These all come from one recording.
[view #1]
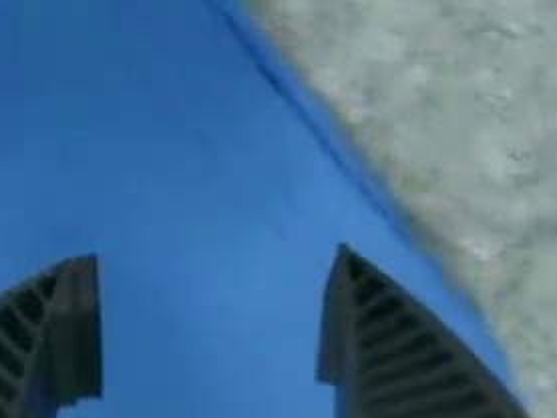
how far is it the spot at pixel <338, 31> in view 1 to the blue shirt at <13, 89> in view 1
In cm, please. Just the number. 6.6
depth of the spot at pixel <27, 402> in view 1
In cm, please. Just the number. 10.1
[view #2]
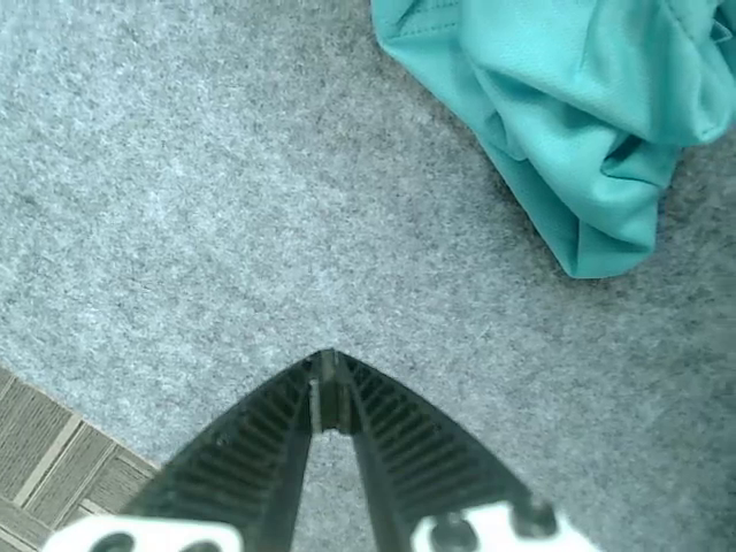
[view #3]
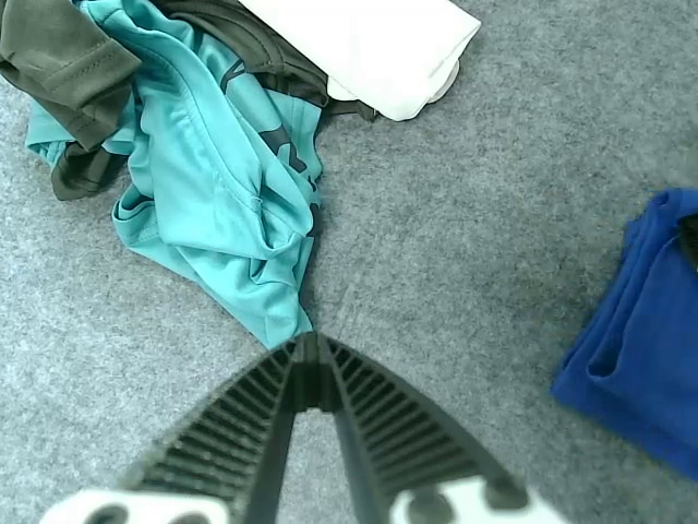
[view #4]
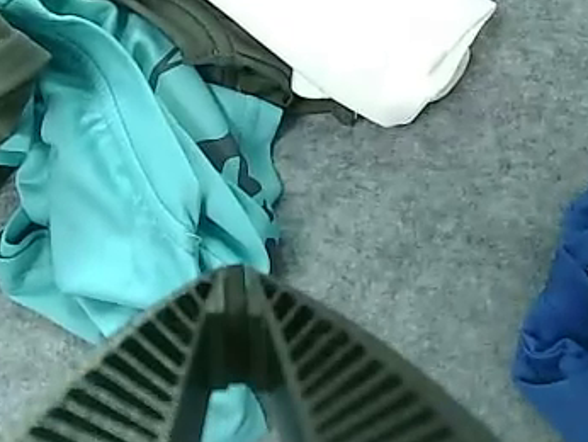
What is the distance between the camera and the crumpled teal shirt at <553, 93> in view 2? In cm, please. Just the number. 16.1
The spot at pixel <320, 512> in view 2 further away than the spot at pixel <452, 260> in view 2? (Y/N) Y
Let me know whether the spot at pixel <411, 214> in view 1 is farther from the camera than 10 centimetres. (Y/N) Y
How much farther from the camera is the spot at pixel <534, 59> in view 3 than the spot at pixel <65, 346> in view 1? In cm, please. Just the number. 20.5
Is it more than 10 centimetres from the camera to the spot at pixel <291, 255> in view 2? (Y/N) Y
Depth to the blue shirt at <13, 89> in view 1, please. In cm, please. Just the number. 16.6
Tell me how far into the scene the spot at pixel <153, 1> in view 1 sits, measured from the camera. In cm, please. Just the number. 16.7
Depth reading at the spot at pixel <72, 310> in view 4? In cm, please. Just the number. 33.7
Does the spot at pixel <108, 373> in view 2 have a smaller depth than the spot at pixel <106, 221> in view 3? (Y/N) Y
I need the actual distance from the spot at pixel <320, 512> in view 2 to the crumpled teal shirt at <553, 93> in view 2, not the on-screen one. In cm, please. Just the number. 20.8
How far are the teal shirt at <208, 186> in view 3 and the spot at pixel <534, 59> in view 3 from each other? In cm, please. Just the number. 22.4
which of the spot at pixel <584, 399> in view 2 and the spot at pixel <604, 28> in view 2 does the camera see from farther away spot at pixel <584, 399> in view 2
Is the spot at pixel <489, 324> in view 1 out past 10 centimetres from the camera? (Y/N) Y
